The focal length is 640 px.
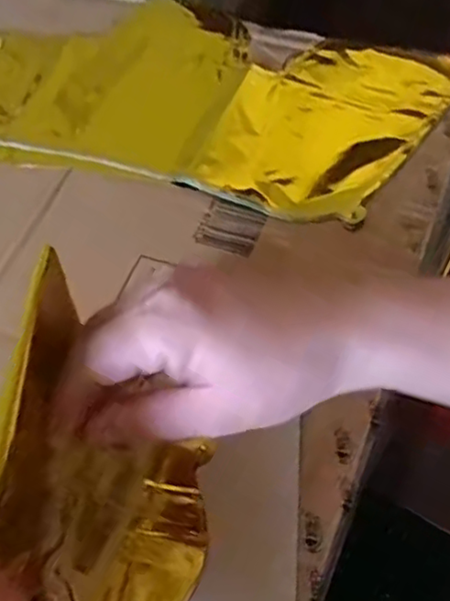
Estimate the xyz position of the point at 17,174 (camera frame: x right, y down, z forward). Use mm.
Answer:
(-137, -80, 471)

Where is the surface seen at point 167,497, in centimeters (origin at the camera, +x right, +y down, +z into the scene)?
(-3.0, 10.2, 32.6)

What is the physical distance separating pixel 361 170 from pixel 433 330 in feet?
0.686

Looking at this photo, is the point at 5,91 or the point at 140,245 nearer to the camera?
the point at 140,245

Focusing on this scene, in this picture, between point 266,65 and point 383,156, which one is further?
point 266,65

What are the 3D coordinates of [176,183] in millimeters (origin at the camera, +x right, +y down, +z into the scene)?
(-31, -75, 457)

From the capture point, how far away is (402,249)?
1.378 feet

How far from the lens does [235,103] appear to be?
50.2cm

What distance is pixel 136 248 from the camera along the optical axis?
1.407ft

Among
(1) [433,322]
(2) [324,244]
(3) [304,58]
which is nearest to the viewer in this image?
(1) [433,322]

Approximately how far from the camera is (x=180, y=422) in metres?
0.254

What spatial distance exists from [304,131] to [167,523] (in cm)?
29.6

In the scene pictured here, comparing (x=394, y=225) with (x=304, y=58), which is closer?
(x=394, y=225)

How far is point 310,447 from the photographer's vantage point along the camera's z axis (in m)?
0.342

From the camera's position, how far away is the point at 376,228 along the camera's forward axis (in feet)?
1.405

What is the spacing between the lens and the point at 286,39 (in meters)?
0.547

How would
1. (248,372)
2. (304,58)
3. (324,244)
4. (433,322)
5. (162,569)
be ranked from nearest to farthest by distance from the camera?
1. (248,372)
2. (433,322)
3. (162,569)
4. (324,244)
5. (304,58)

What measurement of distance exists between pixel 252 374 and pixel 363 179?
243 millimetres

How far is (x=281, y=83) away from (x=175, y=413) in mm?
326

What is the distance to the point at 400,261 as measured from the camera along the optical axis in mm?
413

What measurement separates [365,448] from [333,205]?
0.570 feet

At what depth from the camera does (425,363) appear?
0.262m

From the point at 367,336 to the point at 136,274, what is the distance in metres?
0.202
